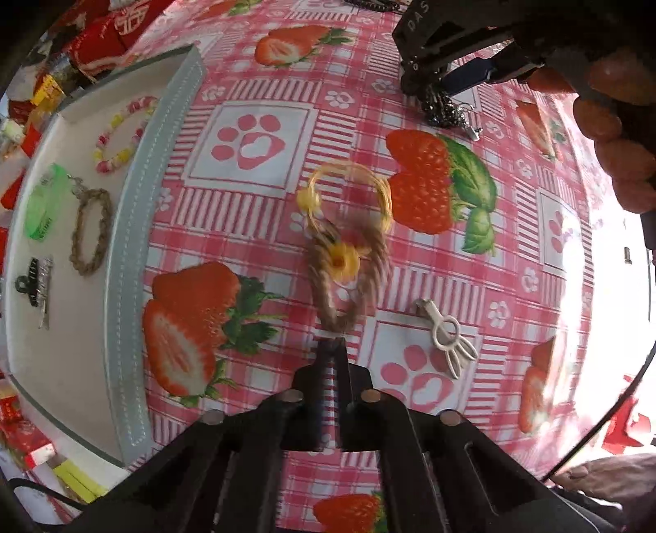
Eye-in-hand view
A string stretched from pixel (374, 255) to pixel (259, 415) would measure 10 centimetres.
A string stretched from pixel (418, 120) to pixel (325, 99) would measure 7 centimetres.
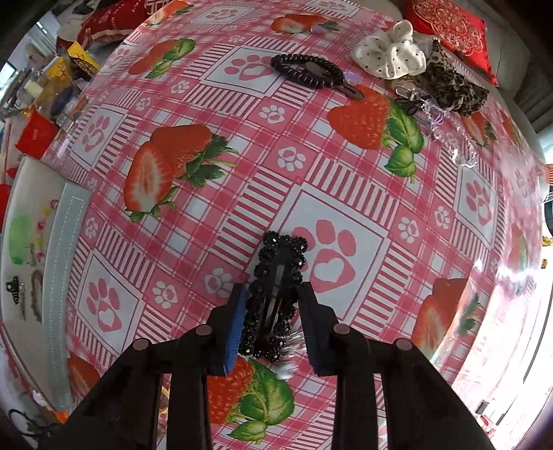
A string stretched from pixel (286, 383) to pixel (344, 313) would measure 6 centimetres.
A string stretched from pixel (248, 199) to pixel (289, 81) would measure 11 centimetres.
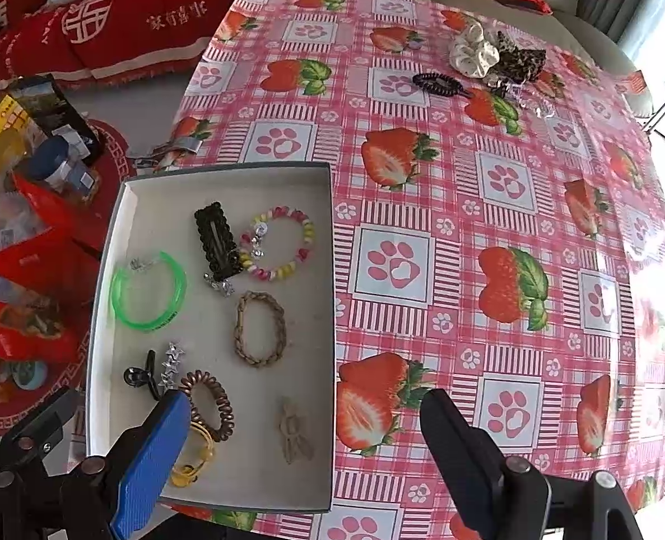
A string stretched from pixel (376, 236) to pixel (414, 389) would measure 14 centimetres.
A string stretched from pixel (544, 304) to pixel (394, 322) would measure 16 centimetres.
